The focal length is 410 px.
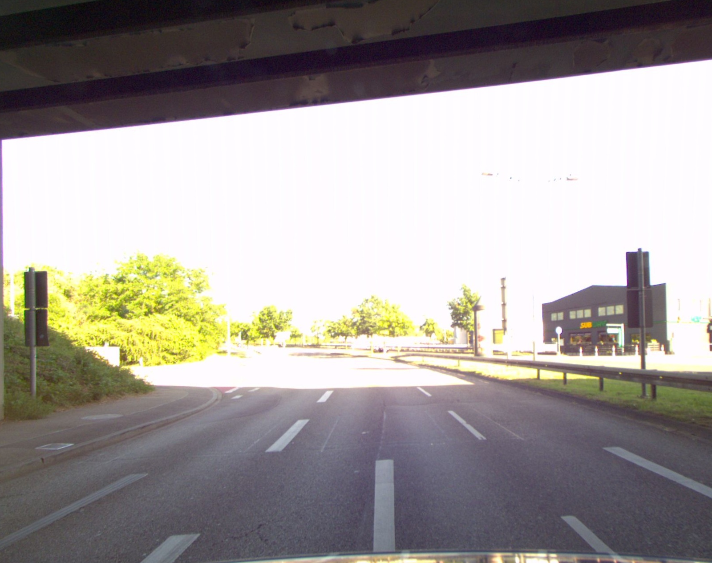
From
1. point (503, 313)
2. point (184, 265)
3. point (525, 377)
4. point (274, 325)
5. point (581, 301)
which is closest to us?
point (525, 377)

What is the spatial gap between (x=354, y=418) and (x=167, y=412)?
5.41 m

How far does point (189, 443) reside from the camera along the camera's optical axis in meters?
7.95

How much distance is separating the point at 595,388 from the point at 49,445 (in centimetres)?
1301

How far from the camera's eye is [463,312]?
5355 cm

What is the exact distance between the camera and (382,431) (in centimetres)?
766

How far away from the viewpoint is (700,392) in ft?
19.8

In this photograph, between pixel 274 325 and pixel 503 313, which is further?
pixel 274 325

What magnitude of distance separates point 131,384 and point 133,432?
8.48 m

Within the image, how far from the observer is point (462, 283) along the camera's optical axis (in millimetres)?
54878

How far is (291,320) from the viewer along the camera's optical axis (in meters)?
58.9

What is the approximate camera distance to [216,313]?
59.7 m

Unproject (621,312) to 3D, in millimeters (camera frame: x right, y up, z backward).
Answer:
(30296, -3363, -42343)

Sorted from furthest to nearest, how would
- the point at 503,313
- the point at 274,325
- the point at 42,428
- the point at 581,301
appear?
the point at 274,325 > the point at 581,301 > the point at 503,313 > the point at 42,428

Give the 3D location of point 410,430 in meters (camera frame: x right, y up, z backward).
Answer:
(1.14, -2.98, -7.73)

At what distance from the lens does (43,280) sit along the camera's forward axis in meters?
10.9

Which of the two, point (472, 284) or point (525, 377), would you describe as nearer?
point (525, 377)

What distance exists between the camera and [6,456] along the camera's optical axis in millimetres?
6742

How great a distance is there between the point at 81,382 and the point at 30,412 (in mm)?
3501

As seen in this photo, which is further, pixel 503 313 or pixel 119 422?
pixel 503 313

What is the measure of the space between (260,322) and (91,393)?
4634 centimetres

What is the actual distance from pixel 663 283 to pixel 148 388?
149 feet

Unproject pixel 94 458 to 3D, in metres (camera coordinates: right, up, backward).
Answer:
(-4.41, -3.05, -7.17)
